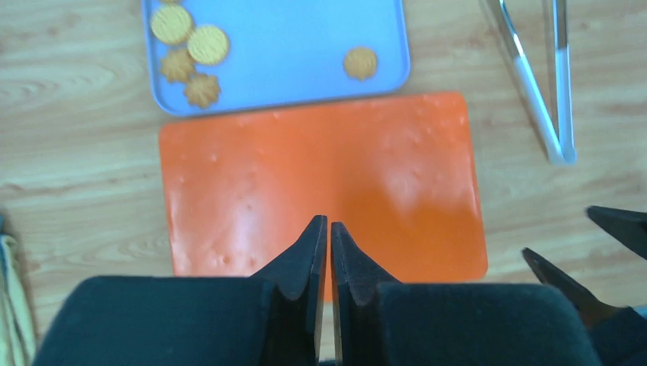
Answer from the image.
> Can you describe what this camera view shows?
A dark gripper is positioned over a light wood-grain surface, with a glossy orange board or tray lying in front of it. Beyond that is a blue tray holding a few small tan, biscuit-like pieces. Metal tongs lie at the upper right, and part of a cloth shows at the left edge.
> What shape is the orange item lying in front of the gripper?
It is a flat rectangle with rounded corners.
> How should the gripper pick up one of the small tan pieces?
Close the jaws gently around its sides, since it looks like a biscuit and could crumble.
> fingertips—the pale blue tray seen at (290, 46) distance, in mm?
321 millimetres
